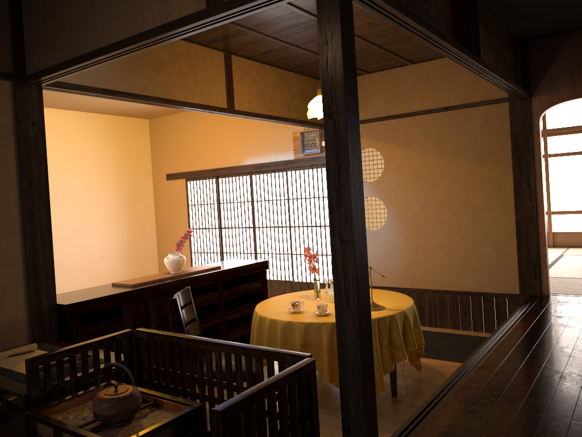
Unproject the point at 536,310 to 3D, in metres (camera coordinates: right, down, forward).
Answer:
(2.20, 0.96, 4.52)

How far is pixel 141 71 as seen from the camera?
4070 mm

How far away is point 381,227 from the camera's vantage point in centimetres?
613

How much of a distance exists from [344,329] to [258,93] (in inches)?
148

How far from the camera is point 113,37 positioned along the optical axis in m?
2.76

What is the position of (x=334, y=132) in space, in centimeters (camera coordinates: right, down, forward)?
(17, -28, 197)

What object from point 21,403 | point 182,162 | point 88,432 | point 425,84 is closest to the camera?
point 88,432

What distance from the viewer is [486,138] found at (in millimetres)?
5372

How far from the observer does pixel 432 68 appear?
568cm

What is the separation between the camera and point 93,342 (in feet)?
8.17

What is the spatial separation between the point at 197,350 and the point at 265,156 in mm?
4886

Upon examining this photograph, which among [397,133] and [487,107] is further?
[397,133]

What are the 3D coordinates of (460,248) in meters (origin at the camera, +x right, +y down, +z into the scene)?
(1.88, 0.50, 5.58)

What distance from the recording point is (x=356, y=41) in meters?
4.83

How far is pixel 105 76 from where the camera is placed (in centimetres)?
379

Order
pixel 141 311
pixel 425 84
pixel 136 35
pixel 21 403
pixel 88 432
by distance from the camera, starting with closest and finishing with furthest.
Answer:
pixel 88 432
pixel 21 403
pixel 136 35
pixel 141 311
pixel 425 84

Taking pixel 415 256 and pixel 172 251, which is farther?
pixel 172 251

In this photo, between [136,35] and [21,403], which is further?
[136,35]

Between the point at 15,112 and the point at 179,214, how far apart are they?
4.99 meters

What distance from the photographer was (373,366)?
2.04 m

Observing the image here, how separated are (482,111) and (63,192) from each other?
18.6 feet

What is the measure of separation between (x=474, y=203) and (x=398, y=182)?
91cm

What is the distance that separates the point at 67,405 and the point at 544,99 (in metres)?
4.90
